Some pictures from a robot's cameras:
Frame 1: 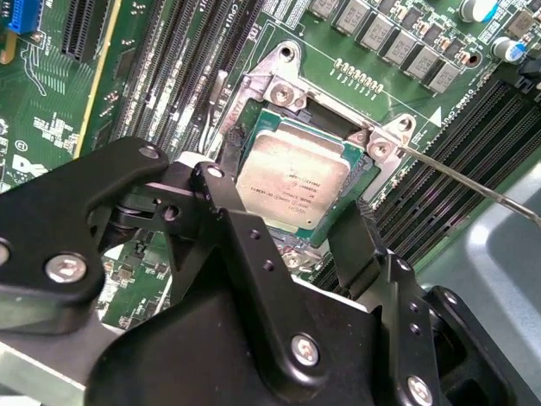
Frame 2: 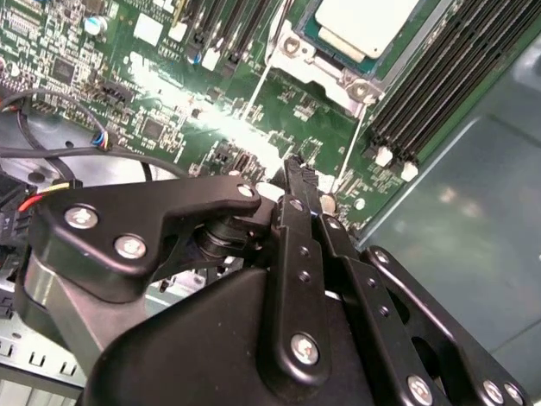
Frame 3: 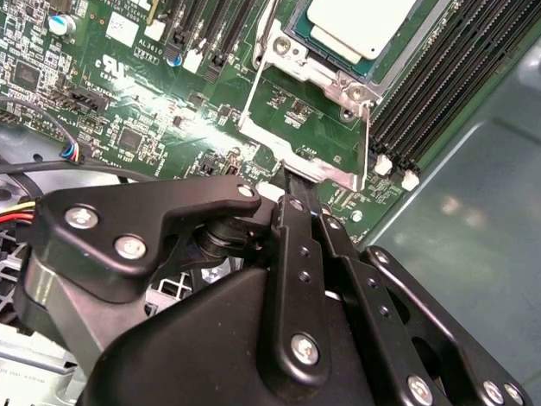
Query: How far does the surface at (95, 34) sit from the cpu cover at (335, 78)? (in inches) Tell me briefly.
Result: Estimated: 4.8 inches.
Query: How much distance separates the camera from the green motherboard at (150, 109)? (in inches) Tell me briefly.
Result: Depth: 7.3 inches.
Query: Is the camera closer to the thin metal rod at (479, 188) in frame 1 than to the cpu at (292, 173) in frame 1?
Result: Yep
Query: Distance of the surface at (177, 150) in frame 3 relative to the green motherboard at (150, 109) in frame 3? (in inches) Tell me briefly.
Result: Best guess: 1.1 inches.
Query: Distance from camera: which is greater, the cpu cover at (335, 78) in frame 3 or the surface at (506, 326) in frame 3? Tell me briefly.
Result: It's the cpu cover at (335, 78) in frame 3.
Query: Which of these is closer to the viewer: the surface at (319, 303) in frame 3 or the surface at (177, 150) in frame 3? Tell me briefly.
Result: I'd say the surface at (319, 303) in frame 3.
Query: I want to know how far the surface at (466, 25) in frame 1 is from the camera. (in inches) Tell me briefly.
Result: 4.7 inches, roughly.
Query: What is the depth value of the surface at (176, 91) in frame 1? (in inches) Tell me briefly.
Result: It's 5.2 inches away.
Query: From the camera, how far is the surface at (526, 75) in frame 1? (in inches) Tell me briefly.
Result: I'd estimate 4.6 inches.
